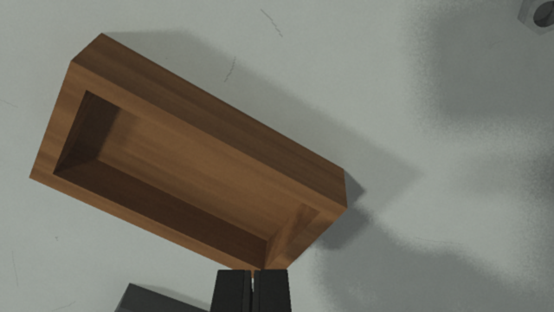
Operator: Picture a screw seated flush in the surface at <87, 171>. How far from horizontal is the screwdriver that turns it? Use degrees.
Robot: 0 degrees
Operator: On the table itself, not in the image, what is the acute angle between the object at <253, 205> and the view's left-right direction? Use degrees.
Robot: 32 degrees
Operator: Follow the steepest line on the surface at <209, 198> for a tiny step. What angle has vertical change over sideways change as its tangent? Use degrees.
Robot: 0 degrees
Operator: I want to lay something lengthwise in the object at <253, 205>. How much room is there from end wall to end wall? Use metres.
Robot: 0.07 metres
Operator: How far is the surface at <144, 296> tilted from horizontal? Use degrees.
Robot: 90 degrees
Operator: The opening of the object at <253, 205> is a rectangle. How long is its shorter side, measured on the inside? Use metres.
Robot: 0.03 metres
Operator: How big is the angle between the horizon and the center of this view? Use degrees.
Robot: 54 degrees
